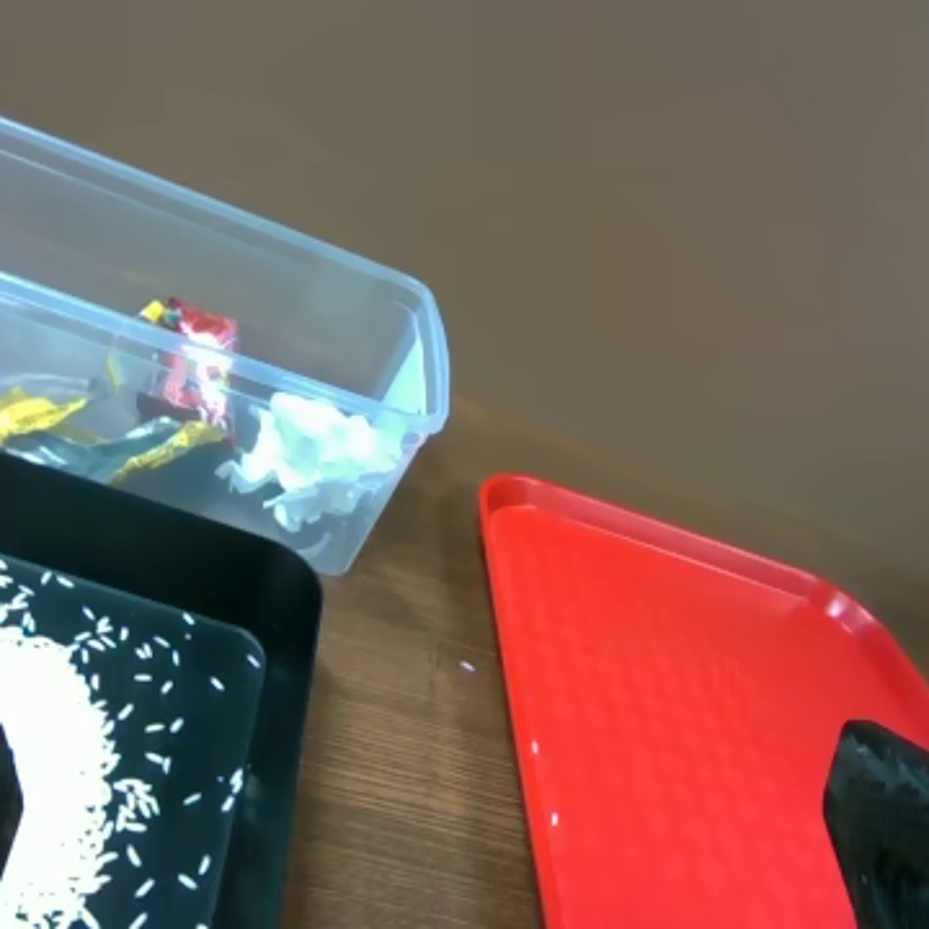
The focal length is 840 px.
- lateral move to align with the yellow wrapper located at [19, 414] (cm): 16.7 to the left
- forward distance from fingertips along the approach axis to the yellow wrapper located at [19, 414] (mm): 242
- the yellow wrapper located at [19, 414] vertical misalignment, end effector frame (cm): 5.8 down
